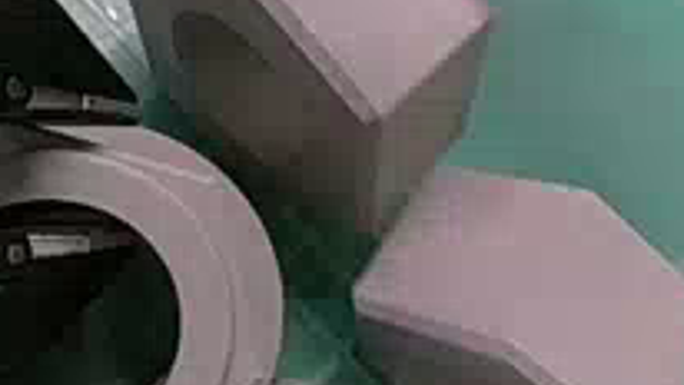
In terms of distance from the camera, does the surface at (180, 257) exceed the surface at (599, 243)?
no
Depth to the surface at (400, 287), please.
18.4 cm
How far away from the viewer does the surface at (18, 167) sit?
14.7 cm
How far are the surface at (18, 167) and the surface at (612, 270) from each other?
13.4 cm
what depth is the surface at (532, 61) at
18.6 cm
